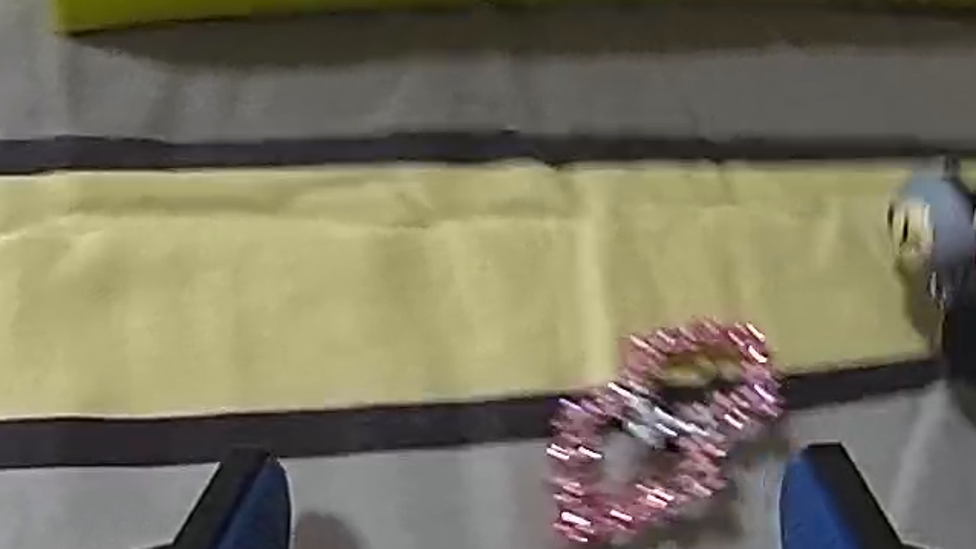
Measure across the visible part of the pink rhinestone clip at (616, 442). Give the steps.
Physical span ~ 2.6 cm
Edges: (573, 396), (685, 515)
Span in the image = sqrt((685 - 573)**2 + (515 - 396)**2) = 163 px
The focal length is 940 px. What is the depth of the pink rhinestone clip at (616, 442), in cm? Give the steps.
Distance = focal length * physical span / span in the image = 940 * 2.6 / 163 = 15.0 cm
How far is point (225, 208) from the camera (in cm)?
15.3
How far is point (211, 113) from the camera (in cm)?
16.3
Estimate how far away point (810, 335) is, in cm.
16.6
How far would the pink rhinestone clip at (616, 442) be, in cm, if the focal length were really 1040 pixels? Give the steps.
Distance = focal length * physical span / span in the image = 1040 * 2.6 / 163 = 16.6 cm
